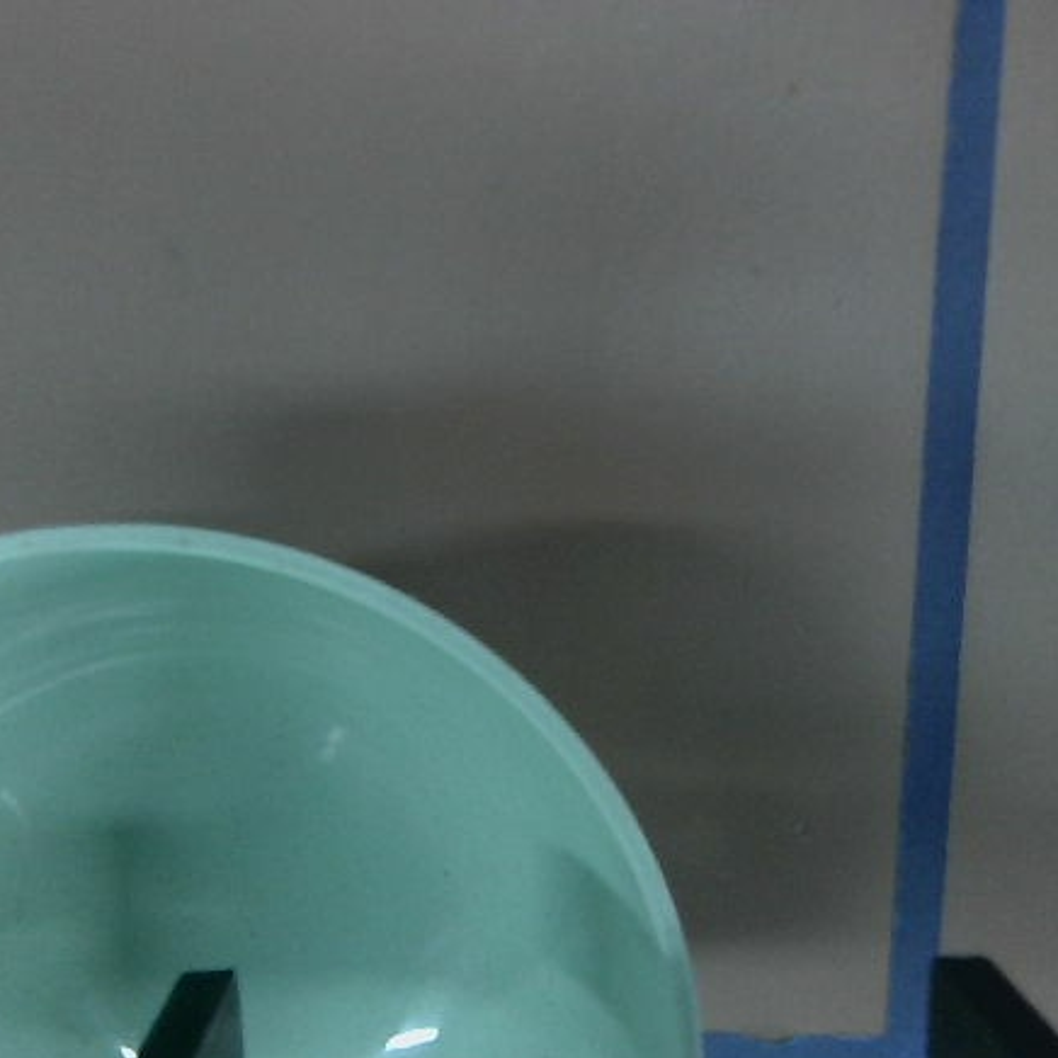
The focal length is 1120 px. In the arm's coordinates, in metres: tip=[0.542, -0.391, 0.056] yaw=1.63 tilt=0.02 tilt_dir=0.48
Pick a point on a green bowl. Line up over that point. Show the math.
Green bowl: at (54, 770)
Where the gripper would land: (564, 918)
Gap right in the image ~ -0.087 m
Gap up in the image ~ 0.023 m
Image right, in the arm's axes = (cos(yaw), sin(yaw)) = (cos(1.63), sin(1.63)) = (-0.059, 0.998)
Image up, in the arm's axes = (-sin(yaw), cos(yaw)) = (-0.998, -0.059)
Move = gap right * image right + gap up * image up = -0.087 * (-0.059, 0.998) + 0.023 * (-0.998, -0.059) = (-0.018, -0.088) m
New position = tip + move = (0.542, -0.391) + (-0.018, -0.088) = (0.524, -0.479) m
Distance to move = sqrt((-0.018)**2 + (-0.088)**2) = 0.090 m
Lined up before the move (within 0.02 m)? 0.090 >= 0.02, so no
